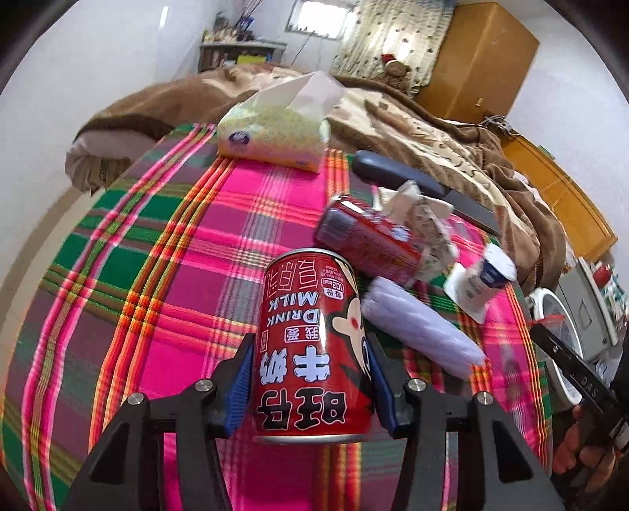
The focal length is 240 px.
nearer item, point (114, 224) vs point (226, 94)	point (114, 224)
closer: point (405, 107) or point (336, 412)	point (336, 412)
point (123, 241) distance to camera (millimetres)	158
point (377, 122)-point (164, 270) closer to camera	point (164, 270)
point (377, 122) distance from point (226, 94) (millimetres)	582
